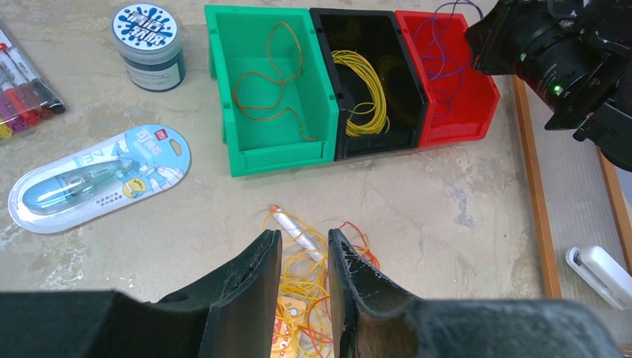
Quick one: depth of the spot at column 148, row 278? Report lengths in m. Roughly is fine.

Approx. 0.32 meters.

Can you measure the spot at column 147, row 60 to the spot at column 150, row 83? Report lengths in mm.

Approx. 41 millimeters.

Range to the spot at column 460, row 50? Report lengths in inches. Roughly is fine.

Approx. 18 inches.

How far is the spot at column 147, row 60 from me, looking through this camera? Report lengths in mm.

Approx. 326 millimeters.

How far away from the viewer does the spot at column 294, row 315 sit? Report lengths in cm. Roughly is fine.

Approx. 33 centimeters.

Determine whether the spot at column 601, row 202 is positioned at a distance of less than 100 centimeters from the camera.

Yes.

